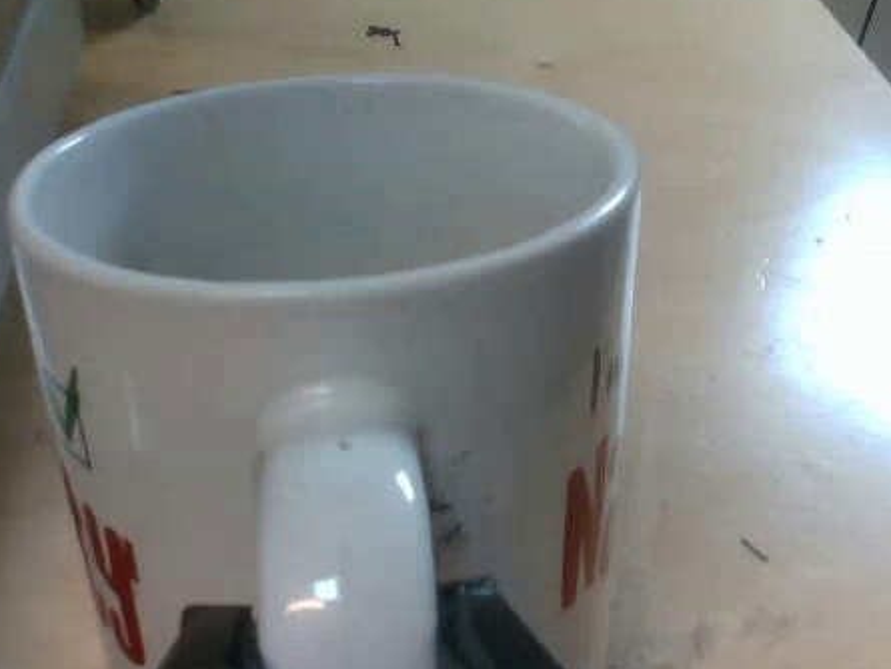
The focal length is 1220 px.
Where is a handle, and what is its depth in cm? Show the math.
Location: (345, 527)
Endpoints: (259, 627), (435, 622)
Apparent size = √((435 - 259)² + (627 - 622)²) = 176 px
Physical size ≈ 1.5 cm
Distance = focal length × physical size / apparent size = 1220 × 1.5 / 176 = 10.4 cm
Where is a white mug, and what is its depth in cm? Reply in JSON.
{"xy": [331, 301], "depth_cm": 12.5}
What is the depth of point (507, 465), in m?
0.144
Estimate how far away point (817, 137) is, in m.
0.370
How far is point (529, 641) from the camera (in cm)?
9.5
